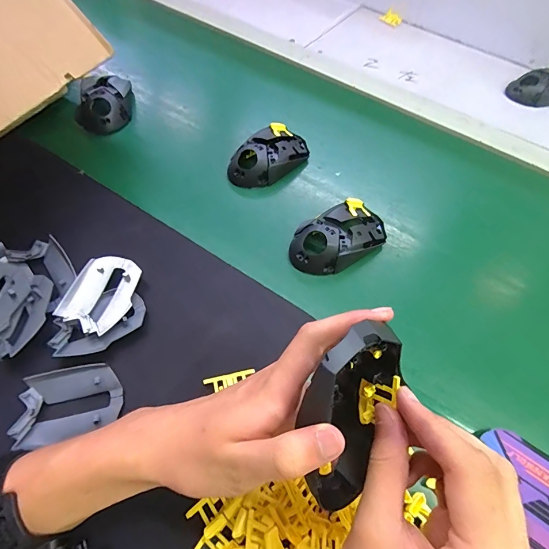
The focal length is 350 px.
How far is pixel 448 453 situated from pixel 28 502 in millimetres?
235

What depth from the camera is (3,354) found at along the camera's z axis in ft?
0.994

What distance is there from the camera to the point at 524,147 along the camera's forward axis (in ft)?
1.727

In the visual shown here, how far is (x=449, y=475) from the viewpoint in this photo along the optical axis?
0.530 feet

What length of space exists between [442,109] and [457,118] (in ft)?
0.114

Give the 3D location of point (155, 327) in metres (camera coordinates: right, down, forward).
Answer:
(-0.113, 0.051, 0.339)

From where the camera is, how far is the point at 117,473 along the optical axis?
20.8 centimetres

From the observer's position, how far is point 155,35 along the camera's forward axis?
0.624 meters

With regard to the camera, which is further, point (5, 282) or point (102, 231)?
point (102, 231)

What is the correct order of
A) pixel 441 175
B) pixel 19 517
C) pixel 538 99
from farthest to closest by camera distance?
pixel 538 99, pixel 441 175, pixel 19 517

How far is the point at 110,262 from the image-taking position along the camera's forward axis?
0.356 metres

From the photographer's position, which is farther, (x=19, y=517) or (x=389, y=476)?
(x=19, y=517)

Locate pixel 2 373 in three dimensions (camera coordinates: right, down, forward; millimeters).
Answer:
(-242, 88, 315)

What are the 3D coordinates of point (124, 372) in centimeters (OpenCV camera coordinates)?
(-13.2, 8.6, 31.2)

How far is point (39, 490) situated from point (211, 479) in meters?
0.108

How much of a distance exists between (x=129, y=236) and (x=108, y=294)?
81 millimetres

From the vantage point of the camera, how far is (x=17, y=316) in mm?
334

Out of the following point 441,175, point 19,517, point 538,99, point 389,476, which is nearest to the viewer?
point 389,476

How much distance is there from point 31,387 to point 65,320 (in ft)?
0.196

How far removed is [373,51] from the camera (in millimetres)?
659

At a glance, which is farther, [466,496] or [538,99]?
[538,99]

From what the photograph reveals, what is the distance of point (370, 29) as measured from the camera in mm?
704

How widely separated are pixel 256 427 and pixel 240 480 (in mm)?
27
